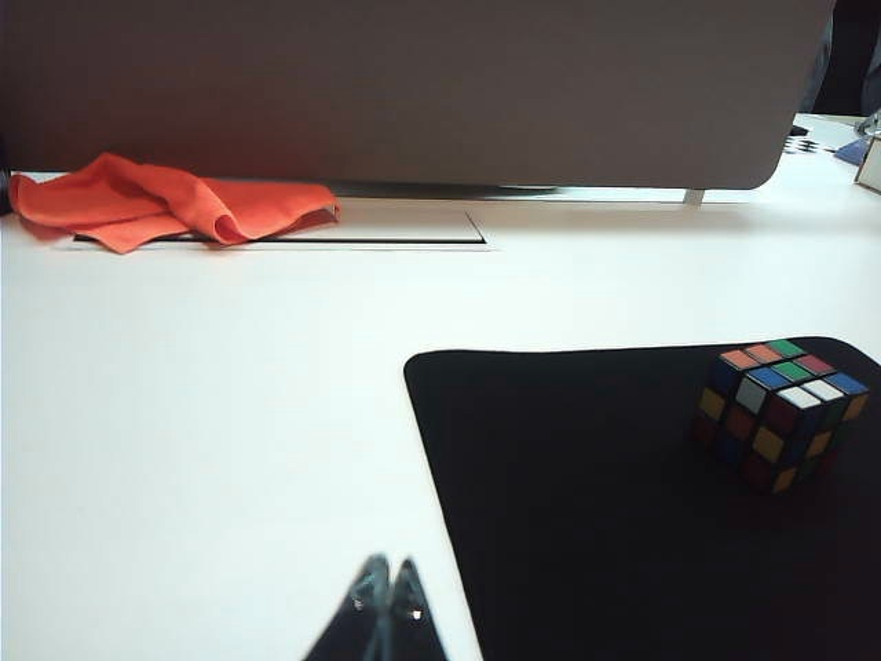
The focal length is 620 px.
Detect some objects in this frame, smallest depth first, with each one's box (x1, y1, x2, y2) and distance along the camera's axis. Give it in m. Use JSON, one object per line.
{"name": "black mouse pad", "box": [405, 337, 881, 661], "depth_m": 0.315}
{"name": "rubik's cube", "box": [692, 340, 869, 493], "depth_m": 0.324}
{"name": "orange cloth", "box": [10, 153, 339, 253], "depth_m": 0.601}
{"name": "dark gray divider panel", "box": [0, 0, 833, 189], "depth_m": 0.731}

